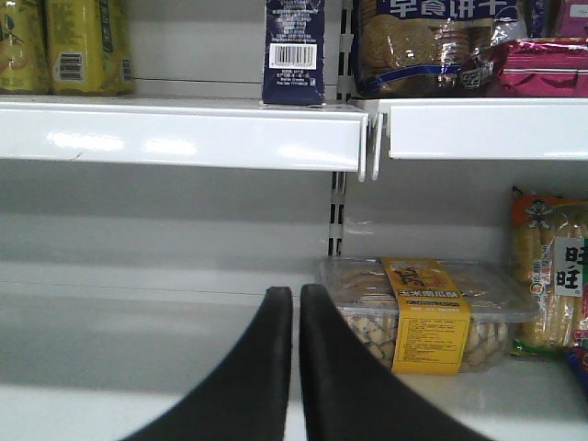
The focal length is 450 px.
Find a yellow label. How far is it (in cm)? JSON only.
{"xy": [434, 319], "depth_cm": 47.7}
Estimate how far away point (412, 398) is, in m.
0.069
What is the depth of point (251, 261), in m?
0.651
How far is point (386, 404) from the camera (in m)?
0.067
